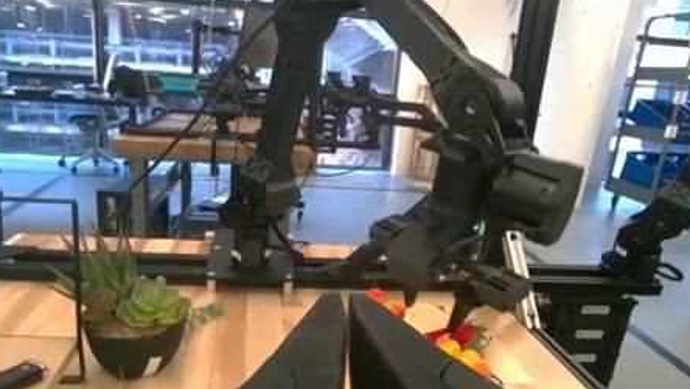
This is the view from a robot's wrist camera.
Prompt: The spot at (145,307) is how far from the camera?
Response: 473 millimeters.

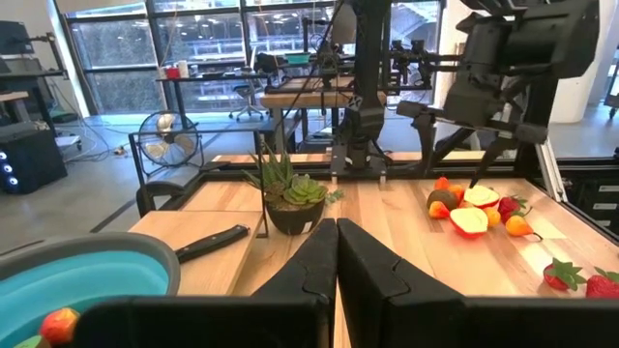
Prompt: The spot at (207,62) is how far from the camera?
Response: 3998 millimeters.

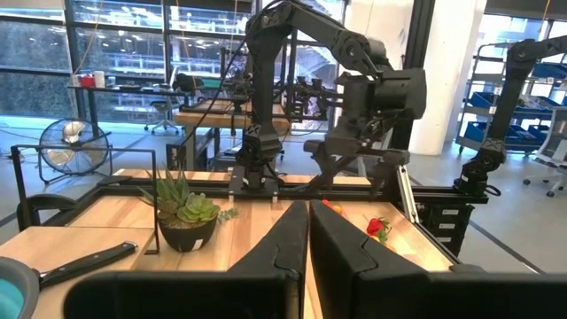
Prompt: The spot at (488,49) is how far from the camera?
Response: 3708 millimeters.

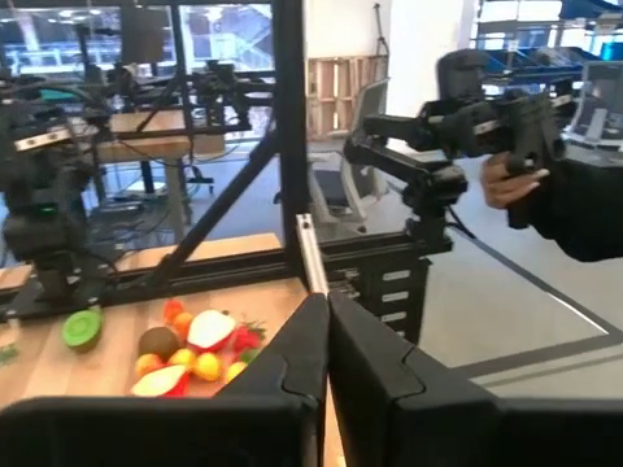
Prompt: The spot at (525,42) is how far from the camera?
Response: 3900 millimeters.

